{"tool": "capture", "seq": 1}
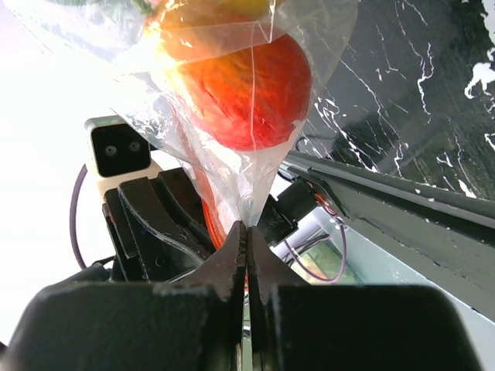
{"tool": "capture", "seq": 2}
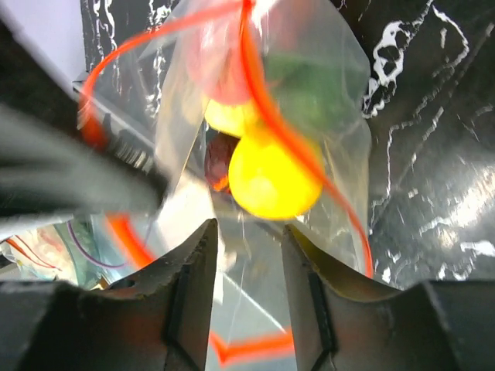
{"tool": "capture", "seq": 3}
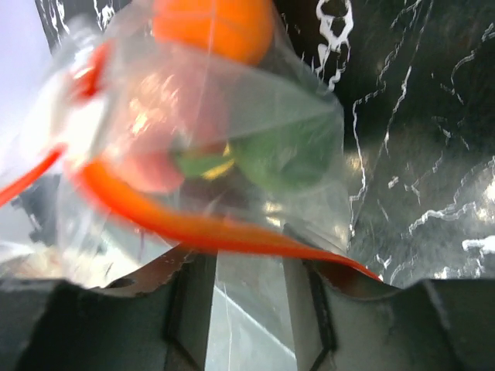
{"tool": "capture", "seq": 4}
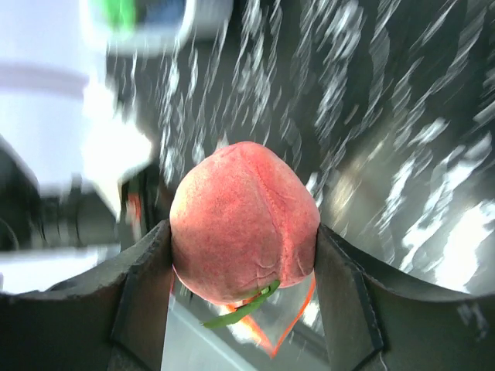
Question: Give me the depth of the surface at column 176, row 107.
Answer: Around 52.8 cm

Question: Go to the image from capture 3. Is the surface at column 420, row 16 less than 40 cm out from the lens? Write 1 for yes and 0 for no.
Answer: 1

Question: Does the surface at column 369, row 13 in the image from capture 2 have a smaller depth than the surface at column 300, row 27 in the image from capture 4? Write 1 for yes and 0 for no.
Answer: 1

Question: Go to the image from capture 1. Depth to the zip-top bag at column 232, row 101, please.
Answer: Around 12.4 cm

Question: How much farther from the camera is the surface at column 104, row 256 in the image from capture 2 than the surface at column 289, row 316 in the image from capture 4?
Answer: 40.7 cm

